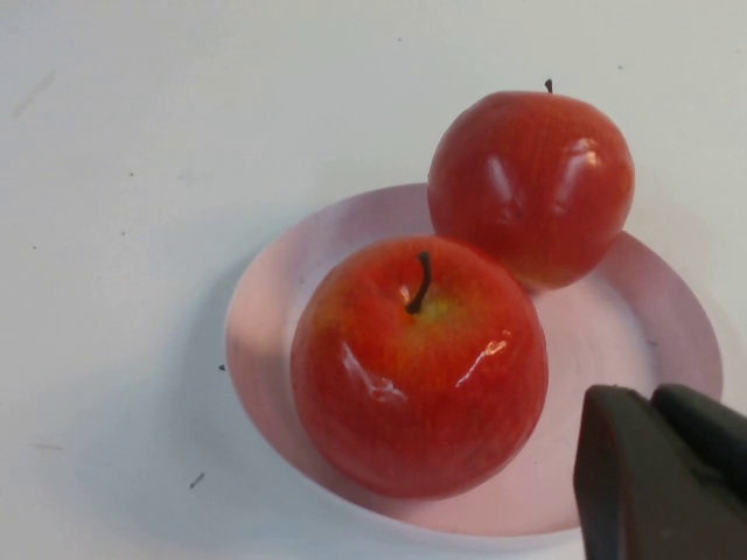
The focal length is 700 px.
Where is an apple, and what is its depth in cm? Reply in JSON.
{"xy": [418, 355], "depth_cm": 18.9}
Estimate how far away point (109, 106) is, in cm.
43.6
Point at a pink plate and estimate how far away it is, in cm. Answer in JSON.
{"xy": [628, 326], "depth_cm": 29.0}
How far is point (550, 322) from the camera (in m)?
0.294
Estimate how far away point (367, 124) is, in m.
0.420
